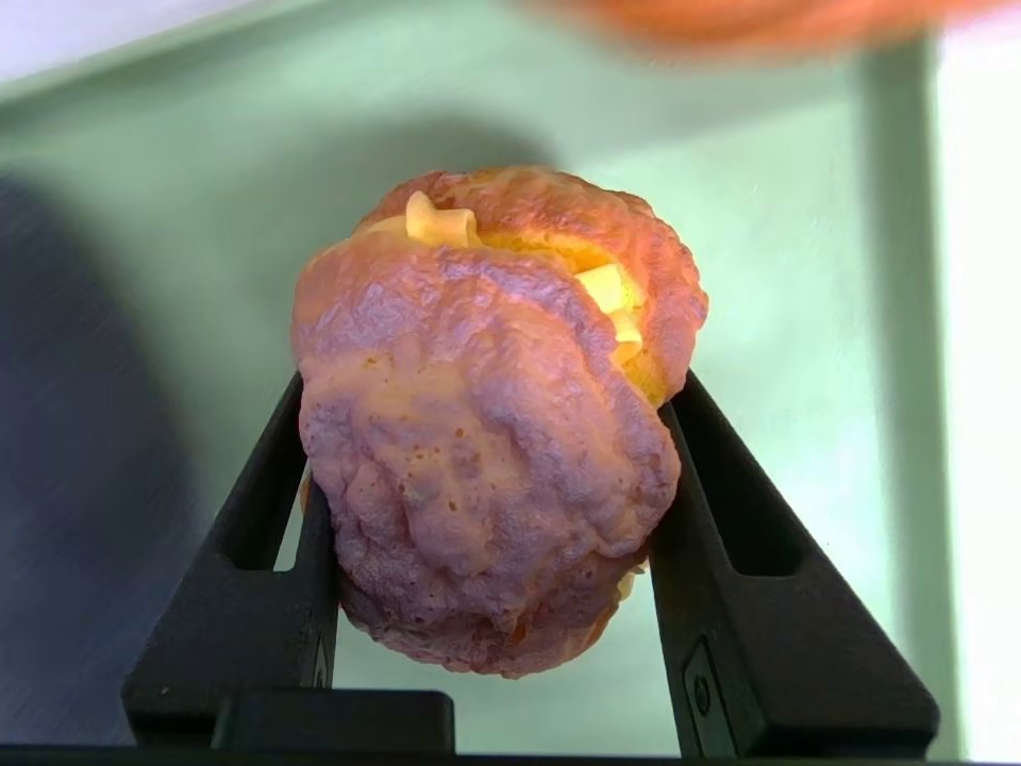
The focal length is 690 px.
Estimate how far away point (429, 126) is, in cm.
14.3
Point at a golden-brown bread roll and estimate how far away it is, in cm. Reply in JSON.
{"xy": [484, 426], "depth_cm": 8.8}
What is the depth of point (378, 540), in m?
0.093
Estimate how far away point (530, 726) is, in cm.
18.4
